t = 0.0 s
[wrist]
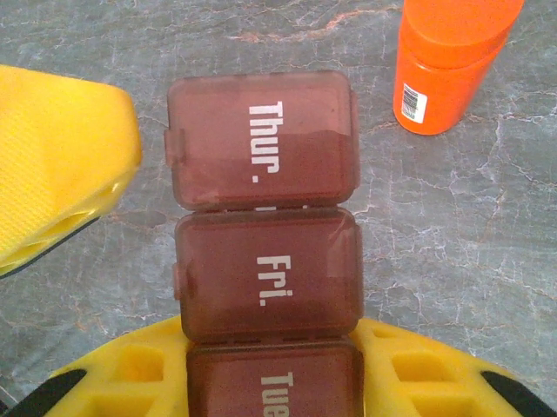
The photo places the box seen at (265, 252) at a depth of 71 mm.
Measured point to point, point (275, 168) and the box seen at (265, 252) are 18 mm apart.
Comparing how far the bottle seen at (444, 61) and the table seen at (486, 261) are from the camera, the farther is the table.
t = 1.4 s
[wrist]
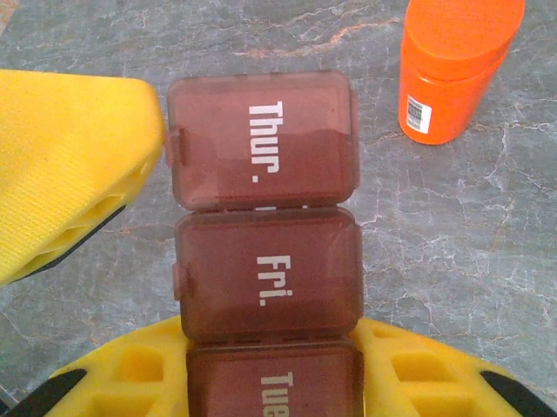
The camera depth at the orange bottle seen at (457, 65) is 160 mm.
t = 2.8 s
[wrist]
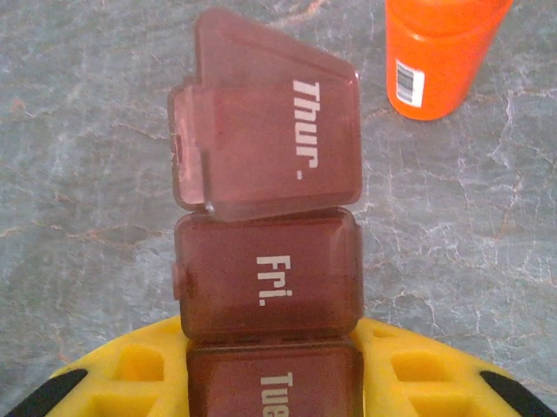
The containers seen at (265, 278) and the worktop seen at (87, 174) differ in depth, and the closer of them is the containers.
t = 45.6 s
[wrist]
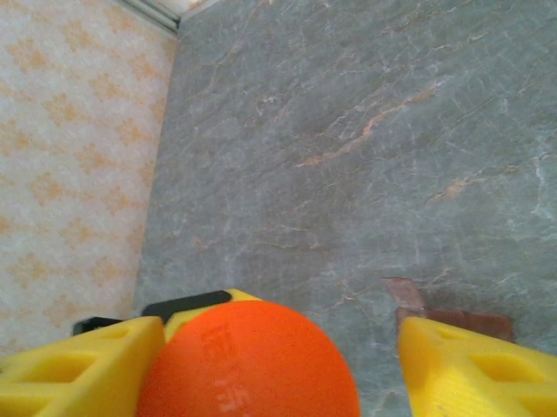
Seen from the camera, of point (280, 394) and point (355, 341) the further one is point (355, 341).
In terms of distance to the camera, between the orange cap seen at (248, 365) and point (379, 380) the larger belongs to point (379, 380).
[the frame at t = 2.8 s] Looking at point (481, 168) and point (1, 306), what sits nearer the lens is point (481, 168).
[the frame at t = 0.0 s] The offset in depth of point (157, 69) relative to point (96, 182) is 271 mm.
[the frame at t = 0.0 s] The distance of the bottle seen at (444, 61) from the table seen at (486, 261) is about 139 mm.
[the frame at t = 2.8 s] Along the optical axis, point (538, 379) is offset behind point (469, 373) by 121 mm.
